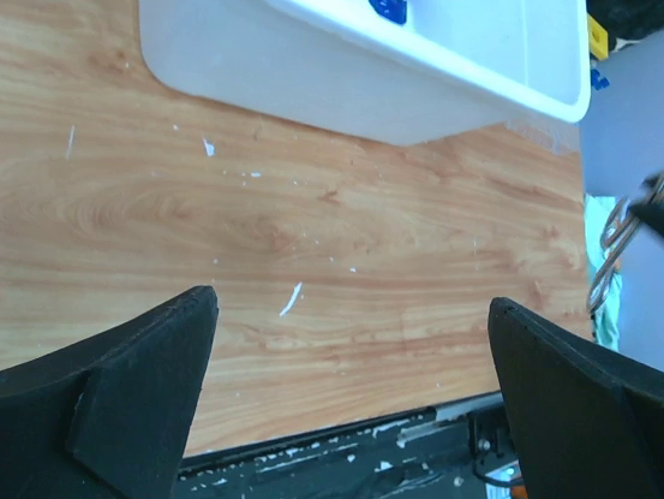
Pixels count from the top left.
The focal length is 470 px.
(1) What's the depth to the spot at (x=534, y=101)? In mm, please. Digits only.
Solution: 317
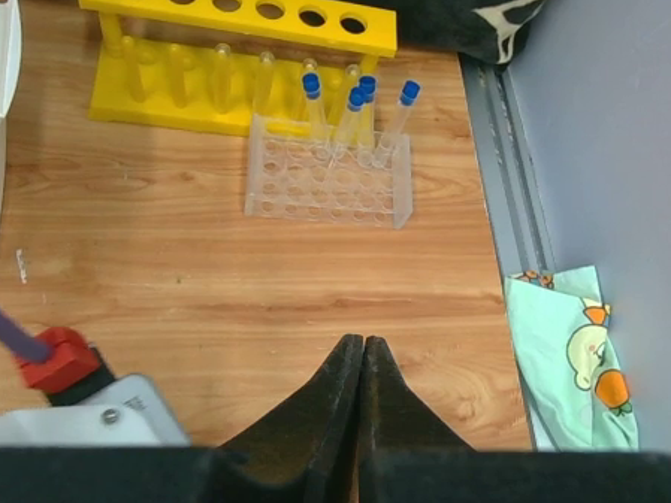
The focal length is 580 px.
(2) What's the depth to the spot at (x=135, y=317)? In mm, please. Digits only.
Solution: 436
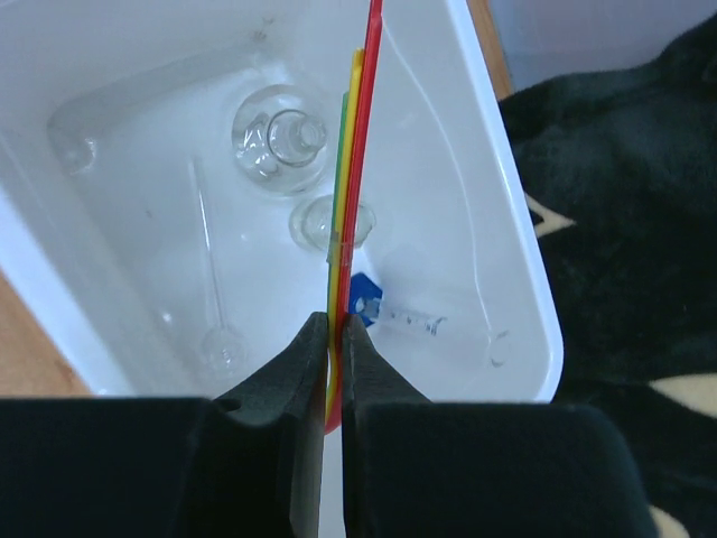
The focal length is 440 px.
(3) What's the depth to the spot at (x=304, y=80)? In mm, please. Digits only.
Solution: 365
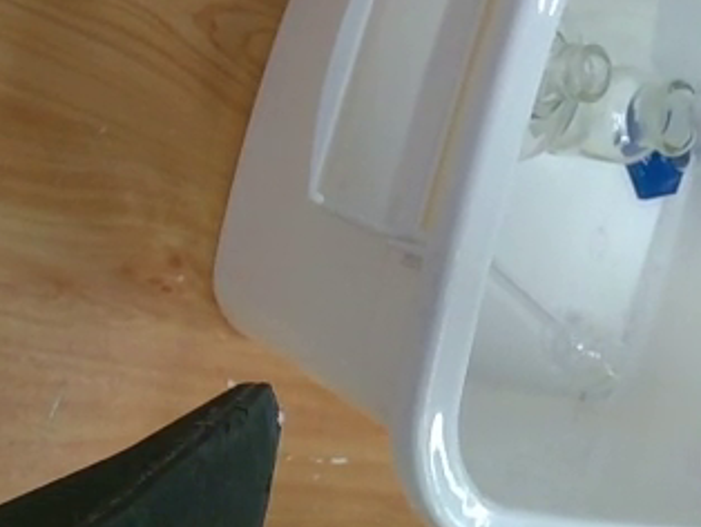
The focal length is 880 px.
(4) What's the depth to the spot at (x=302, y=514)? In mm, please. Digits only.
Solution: 409
